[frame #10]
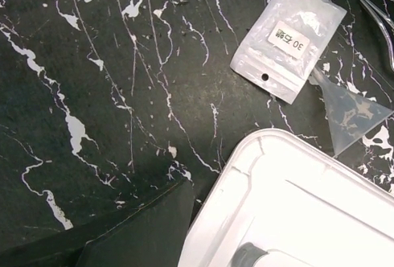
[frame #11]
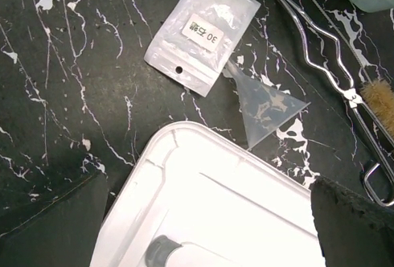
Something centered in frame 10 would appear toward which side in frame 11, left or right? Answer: left
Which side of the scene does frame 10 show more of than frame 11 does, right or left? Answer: left
